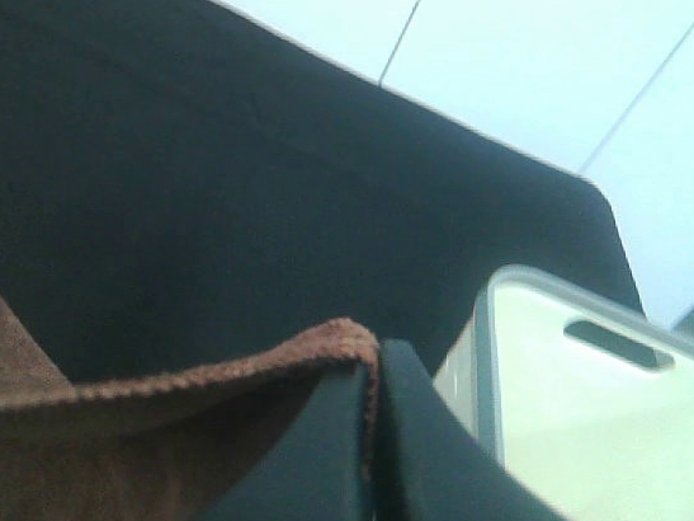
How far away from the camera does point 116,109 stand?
2.037ft

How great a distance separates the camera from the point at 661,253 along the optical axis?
115.8cm

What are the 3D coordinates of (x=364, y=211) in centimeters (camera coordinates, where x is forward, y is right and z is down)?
(69.5, 2.0, -5.4)

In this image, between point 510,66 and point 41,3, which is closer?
point 41,3

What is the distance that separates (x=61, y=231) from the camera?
0.506 metres

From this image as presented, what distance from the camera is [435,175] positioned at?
809mm

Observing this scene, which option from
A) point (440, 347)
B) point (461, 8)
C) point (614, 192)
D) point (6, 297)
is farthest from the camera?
point (614, 192)

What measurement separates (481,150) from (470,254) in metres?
0.244

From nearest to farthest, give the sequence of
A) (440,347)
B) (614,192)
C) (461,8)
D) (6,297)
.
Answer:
(6,297) < (440,347) < (461,8) < (614,192)

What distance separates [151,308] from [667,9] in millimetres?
794

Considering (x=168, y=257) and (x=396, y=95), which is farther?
(x=396, y=95)

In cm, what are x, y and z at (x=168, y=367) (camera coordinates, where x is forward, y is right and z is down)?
(47.2, -12.9, 7.7)

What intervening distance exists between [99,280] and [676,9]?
824mm

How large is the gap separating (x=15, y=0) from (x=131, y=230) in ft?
1.047

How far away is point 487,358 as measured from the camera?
38.2 centimetres

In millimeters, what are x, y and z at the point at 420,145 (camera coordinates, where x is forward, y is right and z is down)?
(842, 99, -154)

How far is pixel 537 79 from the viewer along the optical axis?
0.943 metres

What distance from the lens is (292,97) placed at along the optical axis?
2.544 ft

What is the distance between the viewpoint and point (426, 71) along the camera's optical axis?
948 millimetres

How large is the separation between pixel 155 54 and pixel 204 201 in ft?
0.728

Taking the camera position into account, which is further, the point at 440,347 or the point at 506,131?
the point at 506,131

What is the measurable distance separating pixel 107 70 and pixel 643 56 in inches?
28.76

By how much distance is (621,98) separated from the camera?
95.2 centimetres
